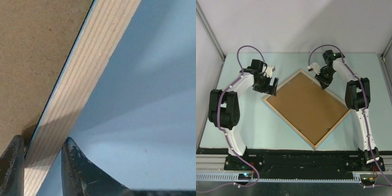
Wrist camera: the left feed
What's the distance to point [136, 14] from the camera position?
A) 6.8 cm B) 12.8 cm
B) 12.8 cm
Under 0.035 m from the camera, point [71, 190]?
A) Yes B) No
B) No
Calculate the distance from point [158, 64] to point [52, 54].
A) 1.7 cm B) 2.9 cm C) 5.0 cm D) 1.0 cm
C) 5.0 cm
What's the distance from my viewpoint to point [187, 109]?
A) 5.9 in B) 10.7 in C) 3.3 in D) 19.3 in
A) 5.9 in
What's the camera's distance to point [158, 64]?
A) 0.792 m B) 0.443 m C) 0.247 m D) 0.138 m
D) 0.138 m
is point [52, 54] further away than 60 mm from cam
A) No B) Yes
B) Yes
